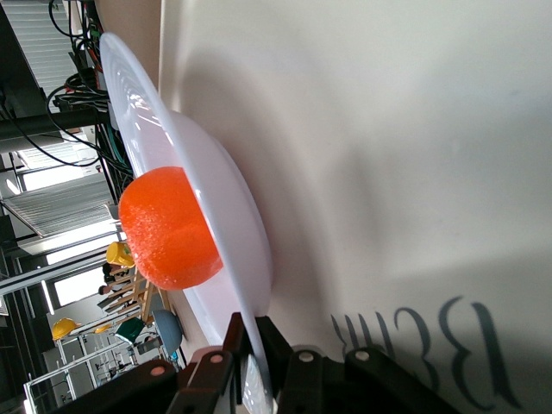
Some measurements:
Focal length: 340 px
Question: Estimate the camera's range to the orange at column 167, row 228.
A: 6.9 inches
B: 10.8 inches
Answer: A

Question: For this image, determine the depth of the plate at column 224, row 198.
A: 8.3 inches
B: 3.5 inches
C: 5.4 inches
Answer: C

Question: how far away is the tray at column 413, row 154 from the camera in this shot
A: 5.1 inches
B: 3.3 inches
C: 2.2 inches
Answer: B

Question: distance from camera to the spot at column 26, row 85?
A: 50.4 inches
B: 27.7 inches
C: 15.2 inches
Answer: B

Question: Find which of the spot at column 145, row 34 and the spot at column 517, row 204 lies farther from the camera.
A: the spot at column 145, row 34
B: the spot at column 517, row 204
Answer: A

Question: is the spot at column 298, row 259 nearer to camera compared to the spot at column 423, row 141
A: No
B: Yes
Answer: A

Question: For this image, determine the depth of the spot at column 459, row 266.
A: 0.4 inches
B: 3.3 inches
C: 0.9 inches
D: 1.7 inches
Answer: B

